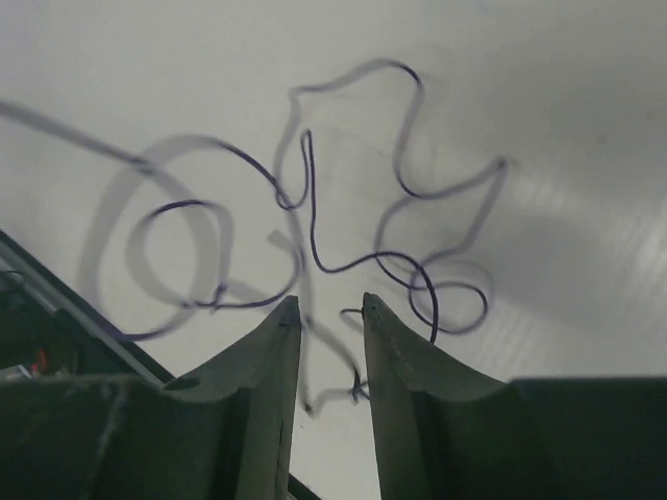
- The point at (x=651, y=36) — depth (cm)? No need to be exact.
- ~15 cm
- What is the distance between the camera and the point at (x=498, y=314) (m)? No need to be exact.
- ~0.19 m
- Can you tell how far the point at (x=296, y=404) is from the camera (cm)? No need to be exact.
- ~27 cm
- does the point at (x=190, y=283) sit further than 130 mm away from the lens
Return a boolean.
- True
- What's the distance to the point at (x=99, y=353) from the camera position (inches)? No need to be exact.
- ~16 in
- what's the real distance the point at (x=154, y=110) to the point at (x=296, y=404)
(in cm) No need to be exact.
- ~24 cm
